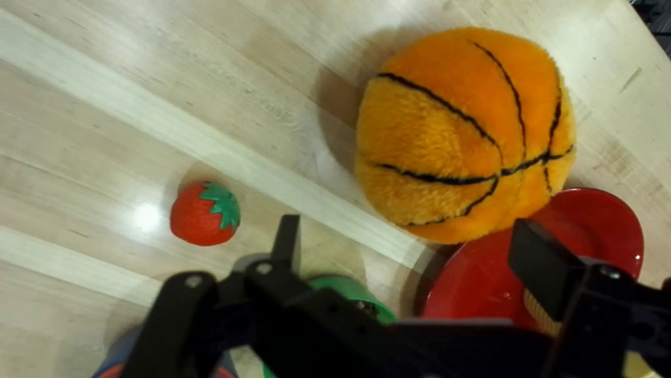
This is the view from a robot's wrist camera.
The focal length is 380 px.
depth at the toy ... 200 millimeters
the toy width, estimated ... 130 millimeters
